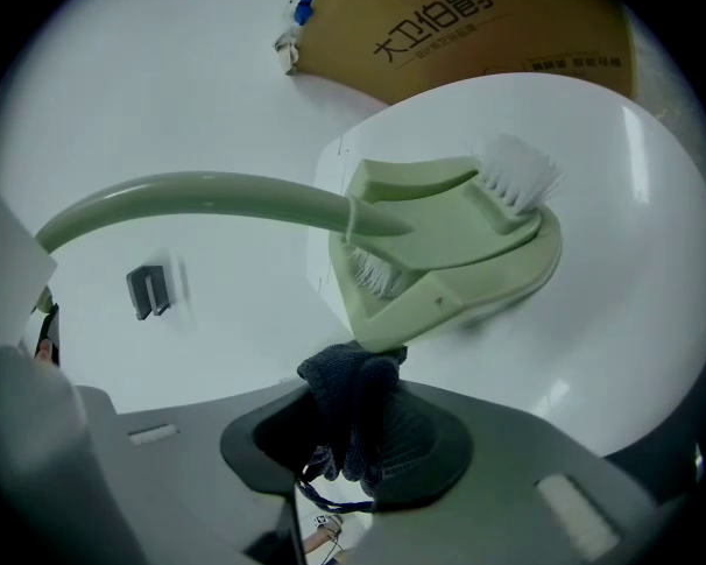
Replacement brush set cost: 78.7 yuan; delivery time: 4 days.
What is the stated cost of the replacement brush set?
78.7 yuan
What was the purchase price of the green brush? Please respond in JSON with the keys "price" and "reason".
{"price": null, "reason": "The purchase price cannot be determined from the photo."}
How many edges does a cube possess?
Twelve edges
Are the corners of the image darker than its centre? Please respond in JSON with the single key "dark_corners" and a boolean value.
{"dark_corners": true}
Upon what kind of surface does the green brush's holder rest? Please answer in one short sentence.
The holder rests on a smooth, glossy white surface.
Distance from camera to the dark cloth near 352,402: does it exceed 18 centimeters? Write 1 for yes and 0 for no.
0
